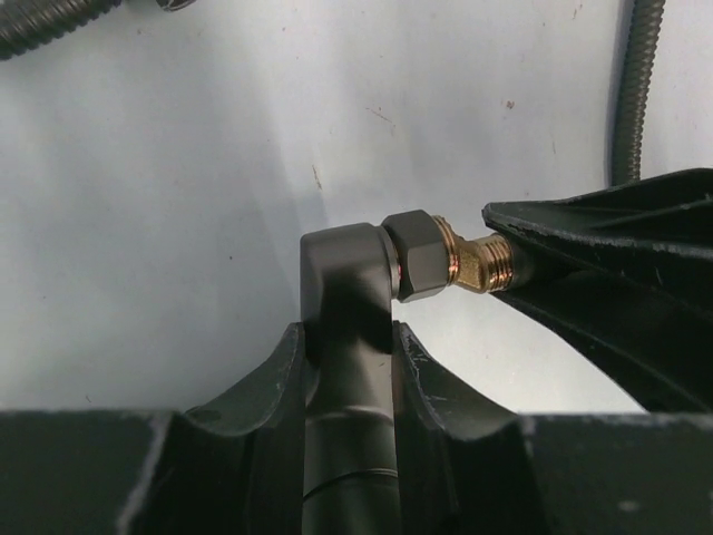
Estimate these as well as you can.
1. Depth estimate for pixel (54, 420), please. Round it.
3 cm
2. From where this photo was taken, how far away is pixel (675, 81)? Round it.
25 cm
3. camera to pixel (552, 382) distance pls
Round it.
27 cm
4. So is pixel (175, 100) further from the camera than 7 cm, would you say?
yes
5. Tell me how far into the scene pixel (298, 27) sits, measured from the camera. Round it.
17 cm
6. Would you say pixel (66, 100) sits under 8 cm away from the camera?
no
